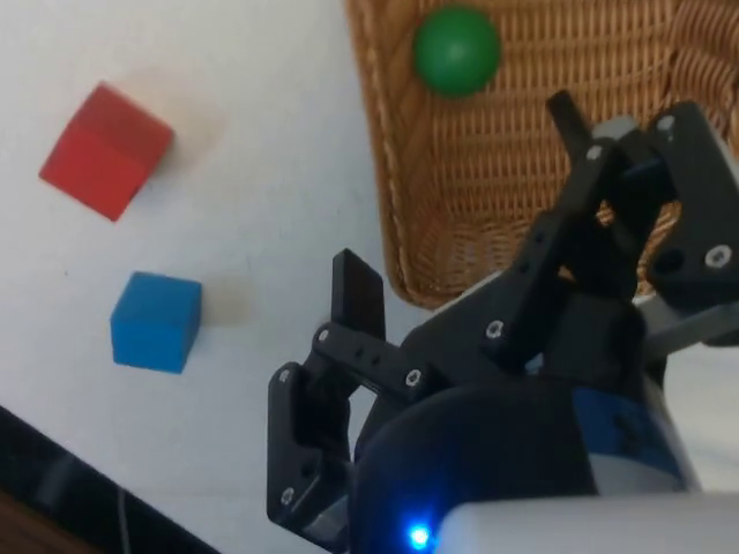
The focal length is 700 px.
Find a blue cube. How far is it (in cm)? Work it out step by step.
Location: (155, 320)
Edges: (146, 367), (163, 276)
Apparent size = sqrt((163 - 146)^2 + (367 - 276)^2) = 93 px
Actual size ≈ 6.6 cm
Distance from the camera = focal length * actual size / apparent size = 700 * 6.6 / 93 = 49.7 cm
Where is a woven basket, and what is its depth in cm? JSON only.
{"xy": [470, 166], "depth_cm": 41.5}
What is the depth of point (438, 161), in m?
0.414
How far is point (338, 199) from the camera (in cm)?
45.8
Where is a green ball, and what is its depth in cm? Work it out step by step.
Location: (457, 40)
Edges: (415, 51), (500, 51)
Apparent size = 500 - 415 = 85 px
Actual size ≈ 4.1 cm
Distance from the camera = focal length * actual size / apparent size = 700 * 4.1 / 85 = 33.8 cm
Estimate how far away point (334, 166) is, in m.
0.442
